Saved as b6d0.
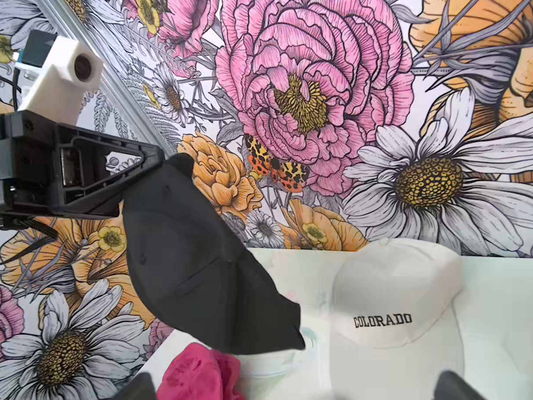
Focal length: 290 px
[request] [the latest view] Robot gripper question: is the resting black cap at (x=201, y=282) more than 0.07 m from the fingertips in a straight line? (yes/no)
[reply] Yes.
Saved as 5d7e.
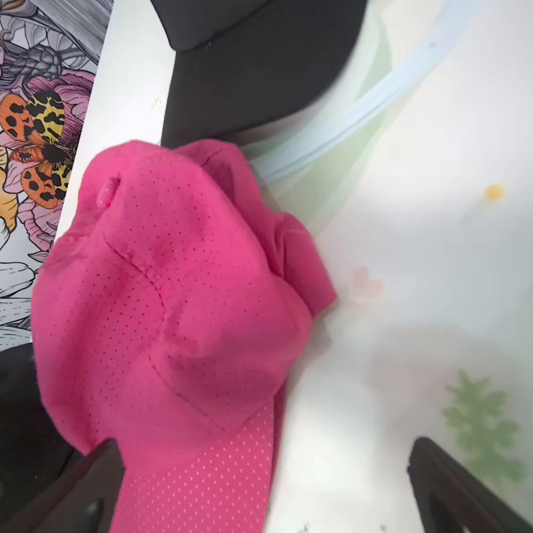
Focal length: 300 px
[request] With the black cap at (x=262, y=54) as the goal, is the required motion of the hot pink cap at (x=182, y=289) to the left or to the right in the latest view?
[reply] right
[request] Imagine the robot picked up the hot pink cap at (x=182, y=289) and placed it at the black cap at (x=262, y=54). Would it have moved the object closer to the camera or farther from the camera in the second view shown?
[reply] farther
